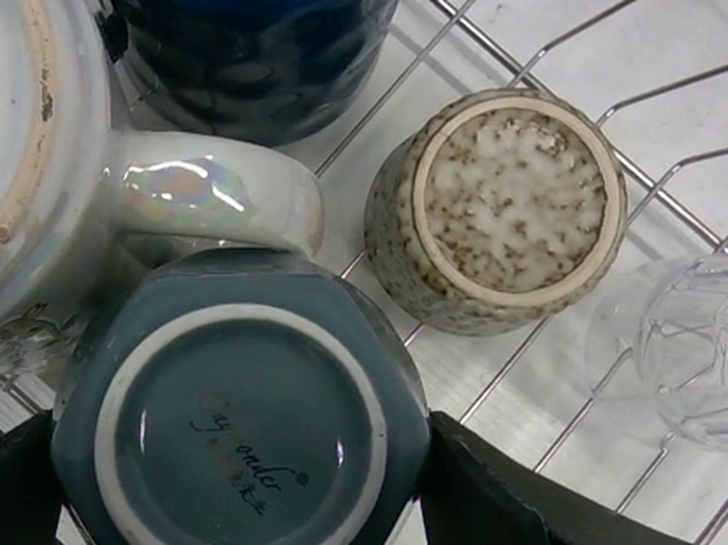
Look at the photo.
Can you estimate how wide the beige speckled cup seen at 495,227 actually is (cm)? 7.4 cm
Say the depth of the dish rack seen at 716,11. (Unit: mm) 264 mm
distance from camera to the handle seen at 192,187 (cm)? 12.8 cm
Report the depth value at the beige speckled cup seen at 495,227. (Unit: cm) 18.8 cm
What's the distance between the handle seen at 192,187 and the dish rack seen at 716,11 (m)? 0.253 m
